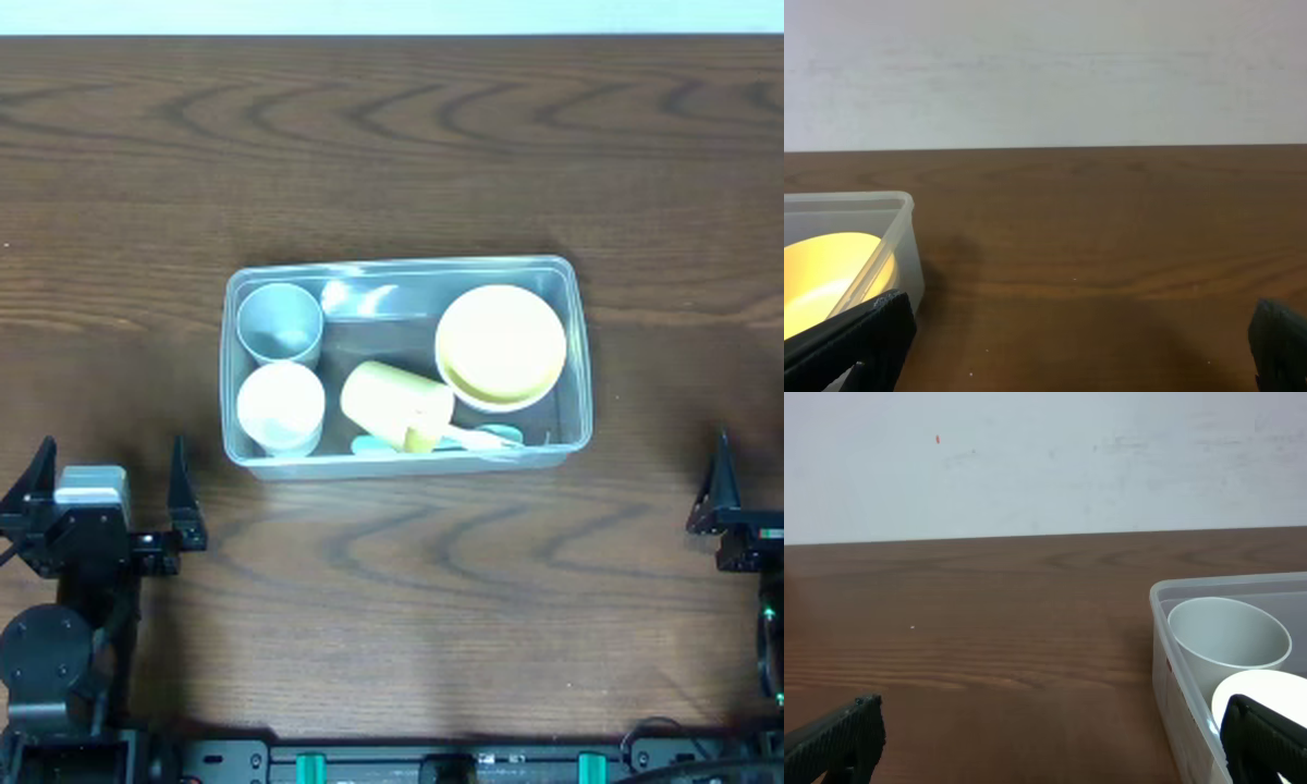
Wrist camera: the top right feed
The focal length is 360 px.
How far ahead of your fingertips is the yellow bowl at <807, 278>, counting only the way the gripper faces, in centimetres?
Approx. 16.5 centimetres.
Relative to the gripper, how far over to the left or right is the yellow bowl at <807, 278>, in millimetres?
227 millimetres to the left.
